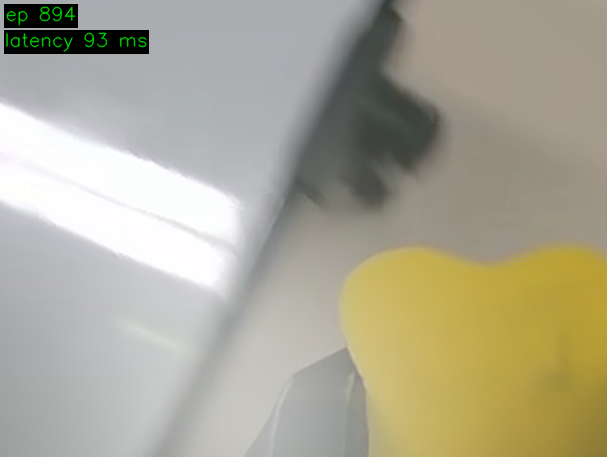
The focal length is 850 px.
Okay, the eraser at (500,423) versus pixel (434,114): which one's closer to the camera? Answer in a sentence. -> Comparing how far the eraser at (500,423) and pixel (434,114) are from the camera, the nearer is the eraser at (500,423).
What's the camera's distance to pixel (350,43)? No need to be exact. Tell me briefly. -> The distance between the lens and pixel (350,43) is 15 cm.
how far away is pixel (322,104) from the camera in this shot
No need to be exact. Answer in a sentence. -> From where the picture was taken, pixel (322,104) is about 15 cm away.
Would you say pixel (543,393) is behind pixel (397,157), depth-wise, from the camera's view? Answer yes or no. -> No
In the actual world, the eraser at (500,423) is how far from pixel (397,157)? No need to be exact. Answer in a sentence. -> The direct distance between the eraser at (500,423) and pixel (397,157) works out to 8 cm.
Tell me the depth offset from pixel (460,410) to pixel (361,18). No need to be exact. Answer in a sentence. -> Seen from the camera, pixel (361,18) lies further off than pixel (460,410) by about 7 cm.
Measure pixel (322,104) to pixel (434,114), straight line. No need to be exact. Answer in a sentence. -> Measured point to point, pixel (322,104) and pixel (434,114) are 3 cm apart.
